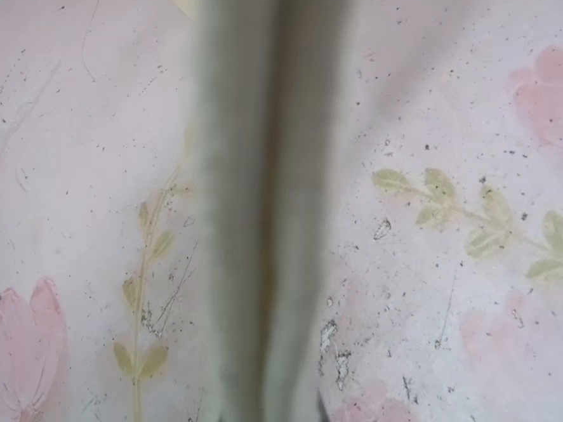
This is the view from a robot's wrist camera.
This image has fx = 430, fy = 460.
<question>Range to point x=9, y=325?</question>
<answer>38.3 centimeters</answer>
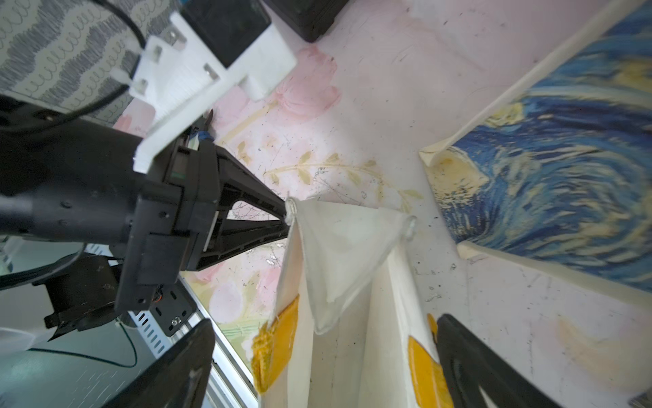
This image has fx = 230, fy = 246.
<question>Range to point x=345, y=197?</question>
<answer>34.8 centimeters</answer>
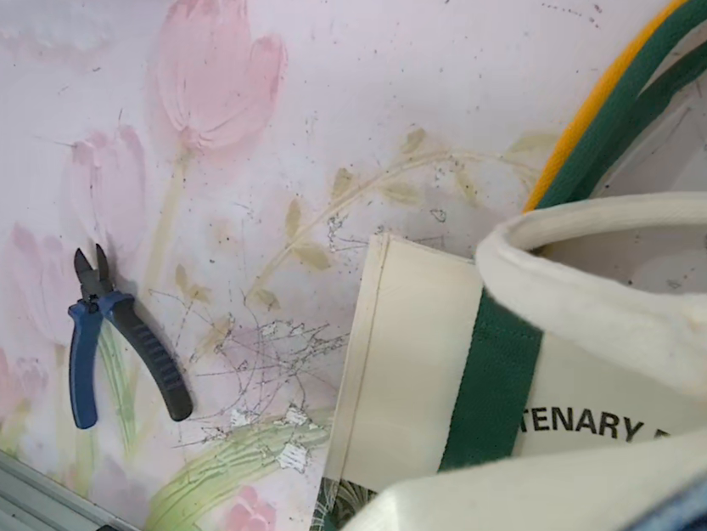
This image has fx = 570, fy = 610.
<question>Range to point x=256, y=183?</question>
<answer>41.6 centimeters</answer>
